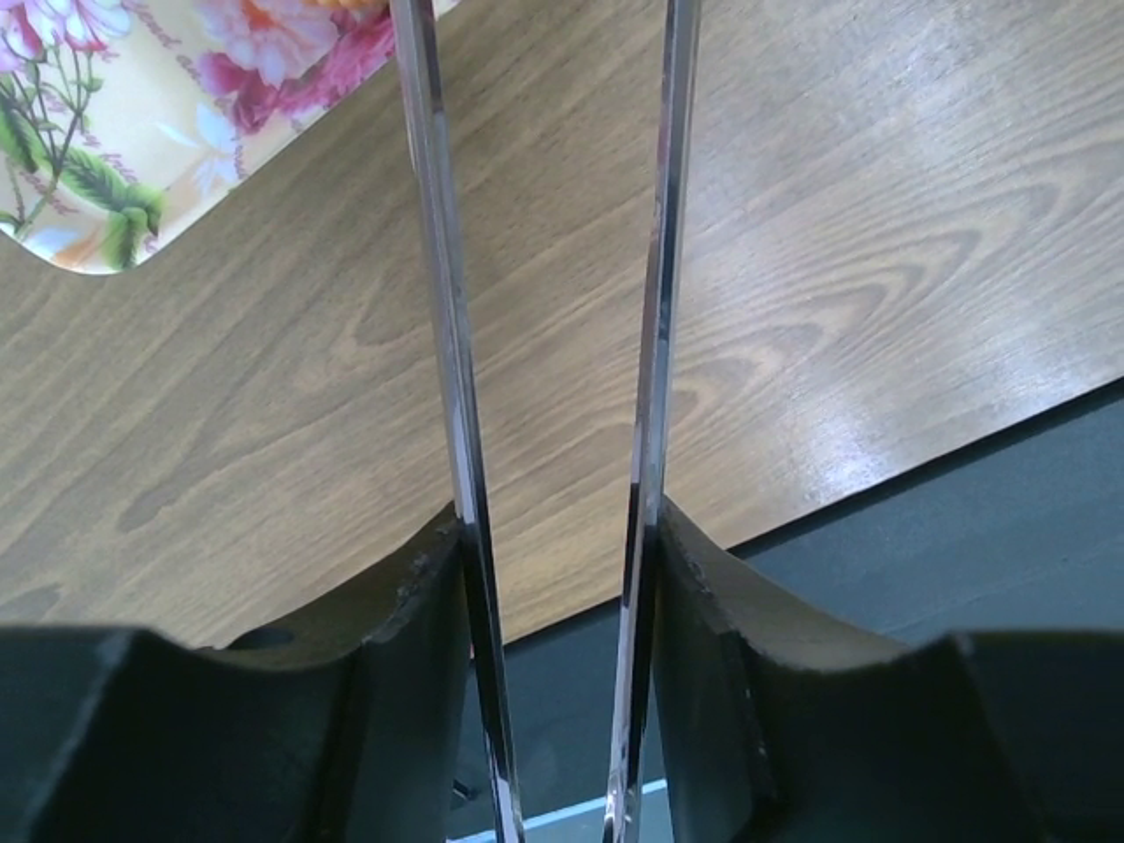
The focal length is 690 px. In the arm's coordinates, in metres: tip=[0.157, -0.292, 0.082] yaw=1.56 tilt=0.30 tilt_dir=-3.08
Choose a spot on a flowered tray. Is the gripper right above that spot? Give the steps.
Flowered tray: at (143, 106)
Where the gripper would land: (566, 353)
Offset right in the picture ≈ -0.104 m
Offset up in the picture ≈ 0.071 m
Picture right, in the arm's axes = (cos(yaw), sin(yaw)) = (cos(1.56), sin(1.56)) = (0.011, 1.000)
Picture up, in the arm's axes = (-sin(yaw), cos(yaw)) = (-1.000, 0.011)
Move = offset right × picture right + offset up × picture up = -0.104 × (0.011, 1.000) + 0.071 × (-1.000, 0.011) = (-0.072, -0.103) m
Target = tip + move = (0.157, -0.292) + (-0.072, -0.103) = (0.085, -0.395) m
Distance to move = √((-0.072)² + (-0.103)²) = 0.126 m
Lined up (within 0.02 m)? 0.126 ≥ 0.02, so no
